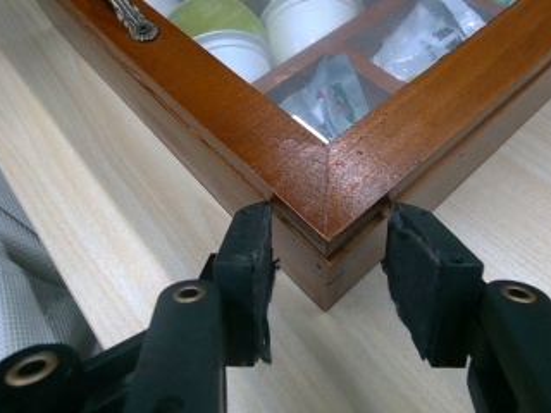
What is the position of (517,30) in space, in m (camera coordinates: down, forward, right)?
(-0.061, 0.123, 0.083)

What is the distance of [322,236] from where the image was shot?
92mm

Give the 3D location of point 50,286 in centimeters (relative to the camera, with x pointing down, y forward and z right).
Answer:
(5.0, 24.0, -13.9)

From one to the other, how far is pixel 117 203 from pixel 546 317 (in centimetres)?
16.7

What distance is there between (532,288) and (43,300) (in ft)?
0.828

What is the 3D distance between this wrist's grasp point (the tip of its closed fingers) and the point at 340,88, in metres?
0.052

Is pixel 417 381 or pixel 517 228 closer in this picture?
pixel 417 381

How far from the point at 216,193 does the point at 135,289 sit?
51 millimetres

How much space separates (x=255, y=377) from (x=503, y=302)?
0.097m

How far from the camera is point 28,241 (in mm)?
255

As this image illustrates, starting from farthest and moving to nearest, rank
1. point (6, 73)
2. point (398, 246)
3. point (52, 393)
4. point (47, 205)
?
point (6, 73)
point (47, 205)
point (398, 246)
point (52, 393)

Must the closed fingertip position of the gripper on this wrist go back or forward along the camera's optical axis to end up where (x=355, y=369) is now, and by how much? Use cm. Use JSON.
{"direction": "forward", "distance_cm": 2.1}

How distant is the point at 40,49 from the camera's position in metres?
0.239

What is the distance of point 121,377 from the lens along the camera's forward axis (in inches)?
2.53

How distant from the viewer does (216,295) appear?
0.067 metres

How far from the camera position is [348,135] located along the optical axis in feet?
0.347

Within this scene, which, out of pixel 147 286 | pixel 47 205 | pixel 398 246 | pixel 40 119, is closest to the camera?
pixel 398 246

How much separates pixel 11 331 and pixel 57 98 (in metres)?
0.129

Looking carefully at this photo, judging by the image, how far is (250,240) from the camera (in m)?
0.076

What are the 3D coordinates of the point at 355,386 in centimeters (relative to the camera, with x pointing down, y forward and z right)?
(6.3, 12.9, 2.8)

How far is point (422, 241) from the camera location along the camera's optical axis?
0.075m

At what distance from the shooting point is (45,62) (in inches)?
9.12

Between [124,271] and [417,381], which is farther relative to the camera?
[124,271]

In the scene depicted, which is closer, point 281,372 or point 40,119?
point 281,372

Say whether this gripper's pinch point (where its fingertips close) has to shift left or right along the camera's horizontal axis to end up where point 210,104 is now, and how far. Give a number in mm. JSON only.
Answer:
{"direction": "left", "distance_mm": 35}

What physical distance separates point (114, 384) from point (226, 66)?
98mm

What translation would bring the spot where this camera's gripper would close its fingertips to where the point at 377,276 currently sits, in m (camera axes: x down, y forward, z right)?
(0.022, 0.037, 0.026)
